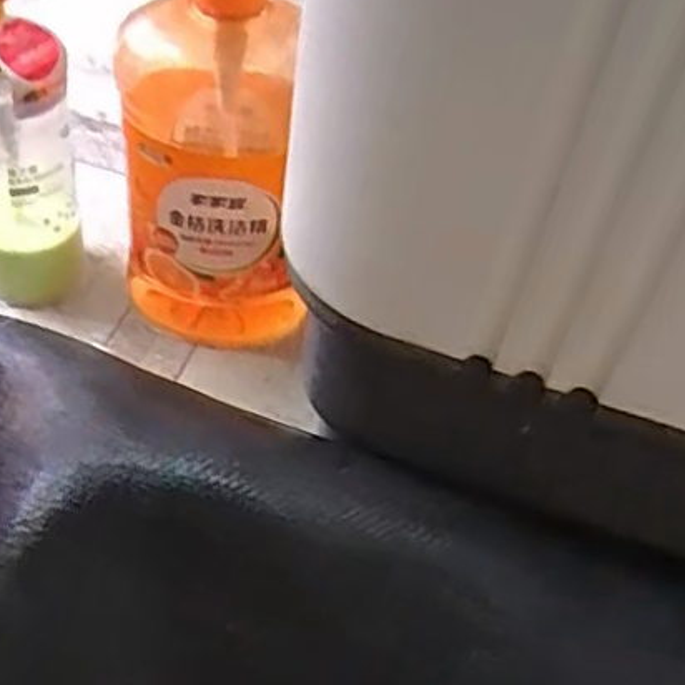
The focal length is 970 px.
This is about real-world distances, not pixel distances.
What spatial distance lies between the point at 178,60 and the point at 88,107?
0.964 ft

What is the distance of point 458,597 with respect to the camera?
1.367 ft

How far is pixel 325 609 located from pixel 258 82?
12.32 inches

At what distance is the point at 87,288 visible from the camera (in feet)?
2.133

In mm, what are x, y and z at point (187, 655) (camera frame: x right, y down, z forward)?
(-71, 144, 426)

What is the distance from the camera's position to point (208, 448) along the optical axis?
45.3 centimetres

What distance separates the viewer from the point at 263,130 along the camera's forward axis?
0.619 metres

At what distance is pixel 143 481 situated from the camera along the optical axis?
1.435 ft

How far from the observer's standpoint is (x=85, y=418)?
0.470m

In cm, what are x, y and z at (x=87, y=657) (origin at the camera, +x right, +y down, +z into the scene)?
(-11.9, 14.7, 42.7)

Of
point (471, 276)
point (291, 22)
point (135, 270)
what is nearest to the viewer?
point (471, 276)

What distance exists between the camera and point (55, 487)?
17.27 inches

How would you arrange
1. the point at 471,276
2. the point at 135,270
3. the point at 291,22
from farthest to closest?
1. the point at 135,270
2. the point at 291,22
3. the point at 471,276

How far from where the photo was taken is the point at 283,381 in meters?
0.623

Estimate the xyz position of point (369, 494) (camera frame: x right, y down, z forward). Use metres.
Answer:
(0.012, 0.069, 0.433)

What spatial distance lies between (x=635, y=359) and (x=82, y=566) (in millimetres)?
260

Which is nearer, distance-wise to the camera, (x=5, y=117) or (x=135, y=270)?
(x=5, y=117)

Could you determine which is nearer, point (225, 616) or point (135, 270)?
point (225, 616)

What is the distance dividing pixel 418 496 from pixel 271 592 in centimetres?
7.9

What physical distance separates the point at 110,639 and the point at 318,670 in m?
0.099

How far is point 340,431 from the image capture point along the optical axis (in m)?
0.467

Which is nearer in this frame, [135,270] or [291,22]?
[291,22]

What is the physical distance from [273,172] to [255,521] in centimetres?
20.6
